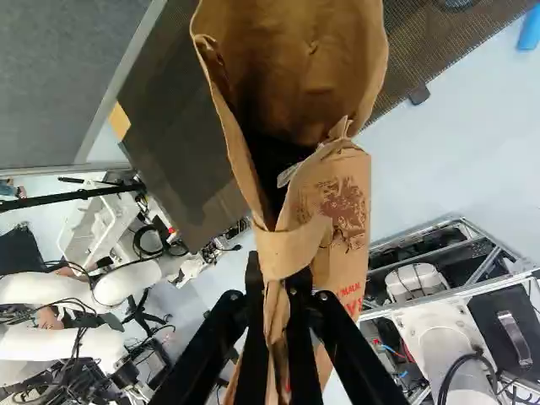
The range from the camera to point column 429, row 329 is 54.3 cm.
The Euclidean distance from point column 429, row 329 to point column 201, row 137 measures 86.6 cm.
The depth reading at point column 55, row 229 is 265.4 cm.
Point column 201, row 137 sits 62.7 cm from the camera.
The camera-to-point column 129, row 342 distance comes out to 246.6 cm.
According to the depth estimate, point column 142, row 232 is 103.6 cm from the camera.
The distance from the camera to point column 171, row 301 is 200.1 cm.
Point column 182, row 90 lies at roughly 61.2 cm from the camera.
